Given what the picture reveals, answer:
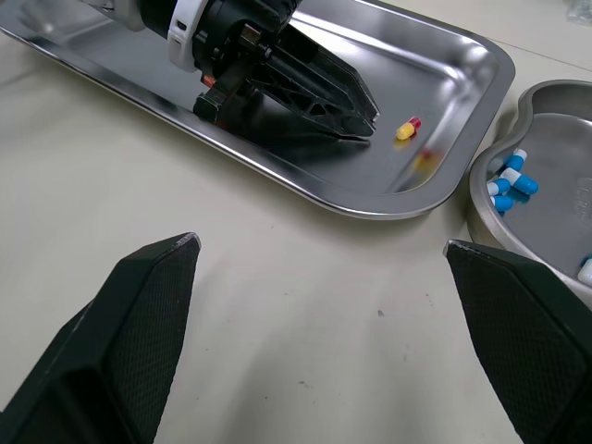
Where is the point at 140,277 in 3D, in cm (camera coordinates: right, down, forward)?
(-3.0, 1.0, 7.0)

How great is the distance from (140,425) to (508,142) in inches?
7.86

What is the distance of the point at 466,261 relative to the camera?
0.298 ft

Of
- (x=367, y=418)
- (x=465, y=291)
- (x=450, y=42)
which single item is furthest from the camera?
(x=450, y=42)

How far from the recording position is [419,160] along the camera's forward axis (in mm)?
207

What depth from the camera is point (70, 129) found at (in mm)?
202

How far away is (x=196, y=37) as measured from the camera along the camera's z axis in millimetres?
178

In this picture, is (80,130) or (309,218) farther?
(80,130)

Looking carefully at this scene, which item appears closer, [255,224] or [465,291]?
[465,291]

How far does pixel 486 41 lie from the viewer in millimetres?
251

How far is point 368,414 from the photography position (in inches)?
4.89

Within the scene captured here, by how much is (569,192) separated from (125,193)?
24.5 centimetres

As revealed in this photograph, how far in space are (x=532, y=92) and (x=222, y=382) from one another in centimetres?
23.8

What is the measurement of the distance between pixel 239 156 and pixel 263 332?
79 millimetres

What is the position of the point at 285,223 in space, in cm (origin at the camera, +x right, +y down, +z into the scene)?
(-0.5, -0.1, 17.2)

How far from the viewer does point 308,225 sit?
173 millimetres

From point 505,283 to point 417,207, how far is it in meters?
0.082

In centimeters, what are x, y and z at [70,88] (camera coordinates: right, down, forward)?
(-14.2, -8.7, 22.5)

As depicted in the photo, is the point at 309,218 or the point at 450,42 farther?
the point at 450,42

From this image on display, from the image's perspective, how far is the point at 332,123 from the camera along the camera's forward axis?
20.1 centimetres

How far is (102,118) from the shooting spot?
0.209m

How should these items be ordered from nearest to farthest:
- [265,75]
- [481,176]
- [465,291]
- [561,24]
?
[465,291]
[481,176]
[265,75]
[561,24]

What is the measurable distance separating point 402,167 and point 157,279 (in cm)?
16.5
